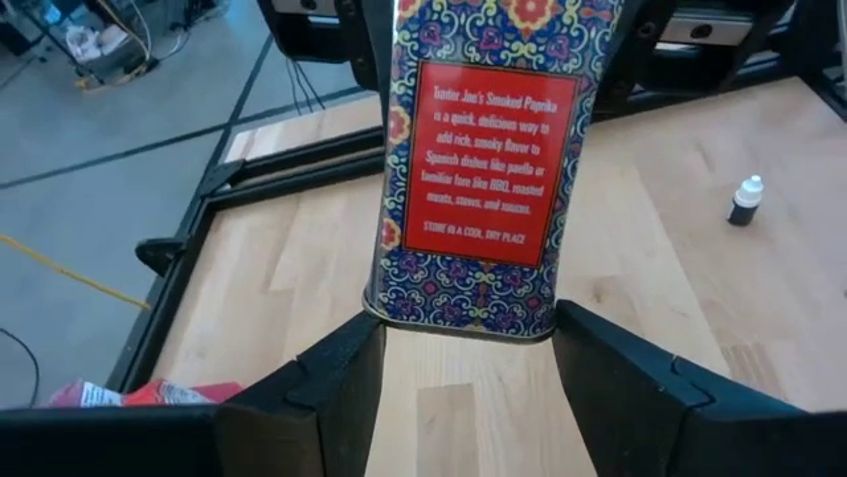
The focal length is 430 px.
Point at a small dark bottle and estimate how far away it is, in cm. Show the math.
Position in the image: (747, 202)
Endpoints: (734, 224), (759, 175)
Size in pixels = sqrt((759 - 734)^2 + (224 - 175)^2) = 55 px
Actual size ≈ 4.5 cm
Depth = focal length * actual size / size in pixels = 430 * 4.5 / 55 = 35.2 cm
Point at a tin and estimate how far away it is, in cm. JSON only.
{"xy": [490, 159], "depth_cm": 8.1}
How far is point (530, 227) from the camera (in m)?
0.085
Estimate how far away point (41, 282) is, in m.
2.163
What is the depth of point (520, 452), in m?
0.309
